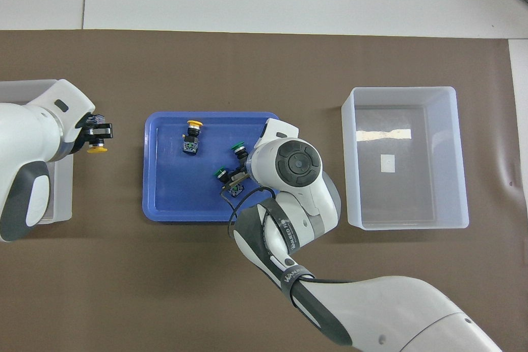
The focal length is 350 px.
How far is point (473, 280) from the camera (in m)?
0.851
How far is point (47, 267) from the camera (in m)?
0.829
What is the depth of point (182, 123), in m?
0.889
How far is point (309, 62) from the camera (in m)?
0.925
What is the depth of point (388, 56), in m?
0.927
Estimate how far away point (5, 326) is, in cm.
81.6
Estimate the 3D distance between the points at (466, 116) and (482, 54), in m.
0.187
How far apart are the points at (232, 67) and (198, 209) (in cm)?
38.1
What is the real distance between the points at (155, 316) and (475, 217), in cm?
81.6
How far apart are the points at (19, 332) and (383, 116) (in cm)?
102.9
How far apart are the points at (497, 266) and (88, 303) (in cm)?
99.2
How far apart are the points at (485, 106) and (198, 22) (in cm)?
78.1
